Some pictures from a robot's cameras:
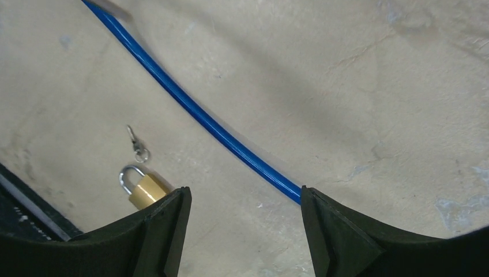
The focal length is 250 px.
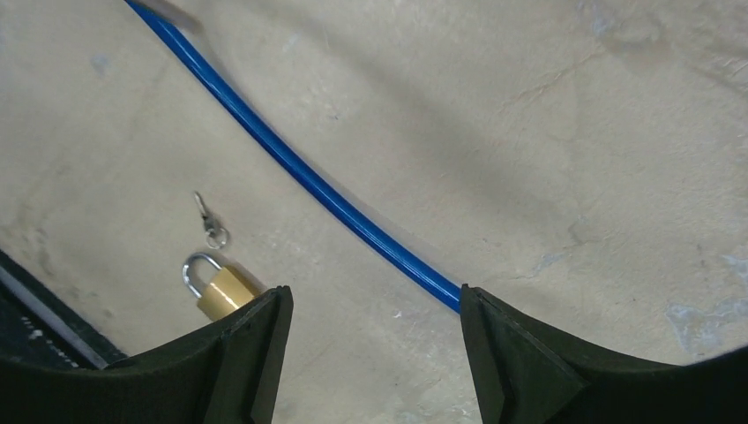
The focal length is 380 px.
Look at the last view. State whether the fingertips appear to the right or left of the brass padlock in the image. Right.
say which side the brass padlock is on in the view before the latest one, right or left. Left.
